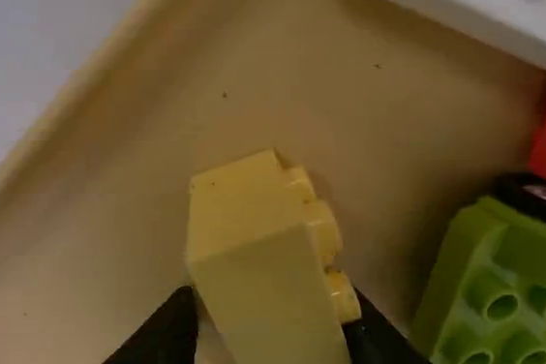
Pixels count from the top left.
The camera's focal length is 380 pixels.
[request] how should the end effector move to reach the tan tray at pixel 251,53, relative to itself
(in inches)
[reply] left by 0 inches, up by 2 inches, forward by 0 inches
